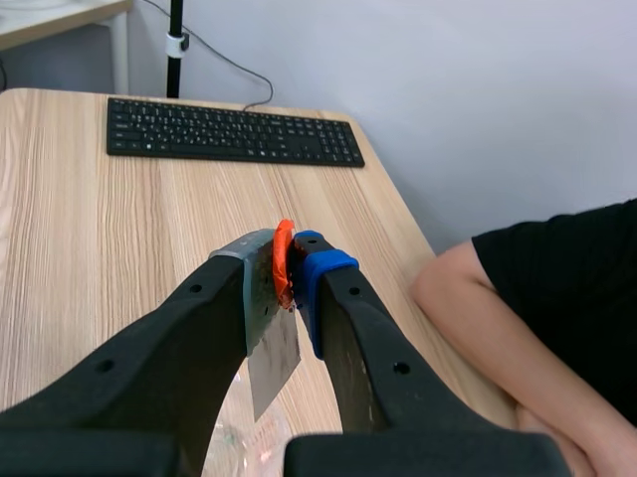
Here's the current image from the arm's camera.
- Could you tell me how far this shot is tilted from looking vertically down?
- 42°
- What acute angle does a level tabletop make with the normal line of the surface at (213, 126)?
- 85°
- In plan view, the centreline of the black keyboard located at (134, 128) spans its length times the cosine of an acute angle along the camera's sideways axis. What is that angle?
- 16°
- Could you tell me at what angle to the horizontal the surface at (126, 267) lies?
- 0°
